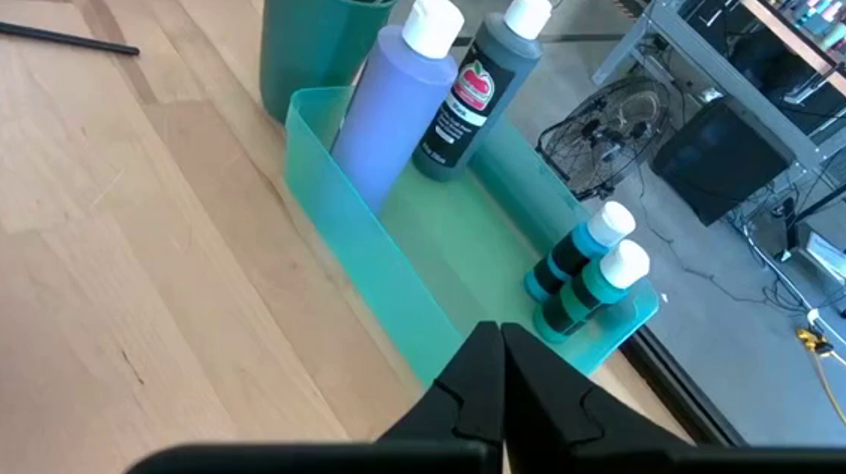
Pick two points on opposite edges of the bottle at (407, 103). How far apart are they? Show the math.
Real size ≈ 4.6 cm
Endpoints: (362, 78), (432, 118)
Size in pixels = sqrt((432 - 362)^2 + (118 - 78)^2) = 81 px
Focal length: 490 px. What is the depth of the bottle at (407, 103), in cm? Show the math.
Depth = focal length * real size / size in pixels = 490 * 4.6 / 81 = 27.8 cm
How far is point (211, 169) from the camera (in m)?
0.33
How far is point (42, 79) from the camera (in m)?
0.31
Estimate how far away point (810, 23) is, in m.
2.57
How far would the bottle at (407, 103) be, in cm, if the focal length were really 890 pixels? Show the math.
Depth = focal length * real size / size in pixels = 890 * 4.6 / 81 = 50.5 cm
